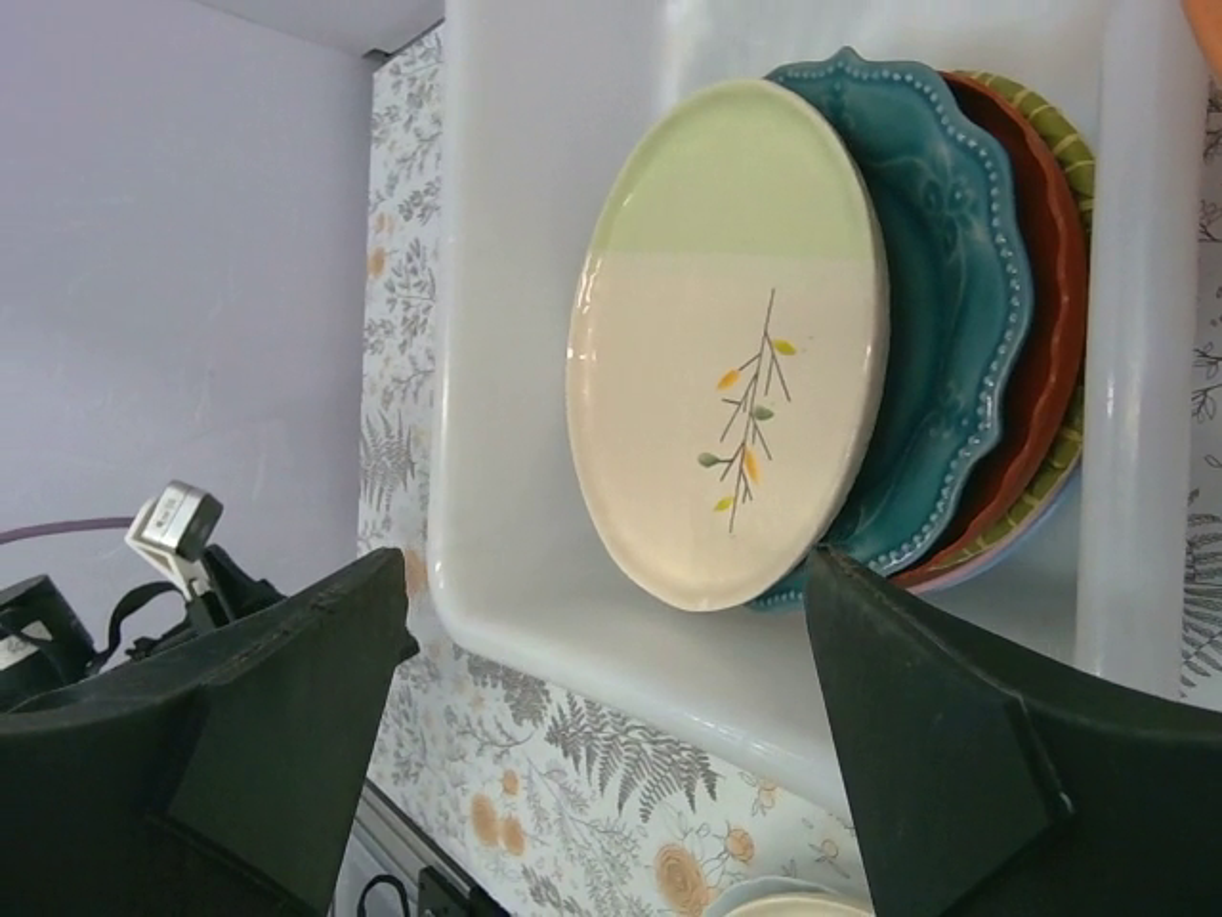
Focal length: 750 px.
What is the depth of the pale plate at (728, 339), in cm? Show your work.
True span ~ 20.1 cm
Edge pixels: (695, 611), (759, 82)
Span in pixels = sqrt((759 - 695)**2 + (611 - 82)**2) = 533 px
Depth = focal length * true span / span in pixels = 750 * 20.1 / 533 = 28.3 cm
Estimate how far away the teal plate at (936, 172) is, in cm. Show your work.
True span ~ 14.9 cm
Edge pixels: (885, 64), (944, 528)
Span in pixels = sqrt((944 - 885)**2 + (528 - 64)**2) = 468 px
Depth = focal length * true span / span in pixels = 750 * 14.9 / 468 = 23.9 cm
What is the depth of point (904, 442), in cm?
24.7
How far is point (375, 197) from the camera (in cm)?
73.2
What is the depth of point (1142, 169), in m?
0.154
